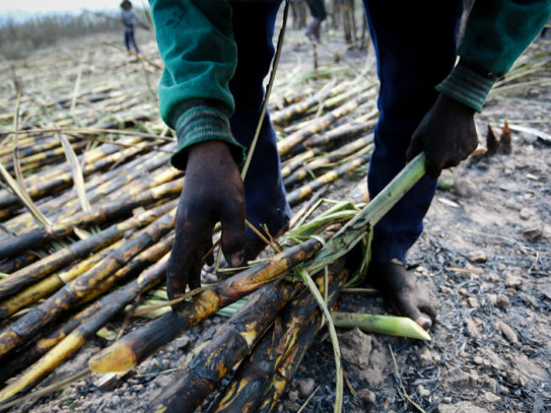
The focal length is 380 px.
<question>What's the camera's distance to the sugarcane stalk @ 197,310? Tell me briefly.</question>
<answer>Estimated at 17.4 inches.</answer>
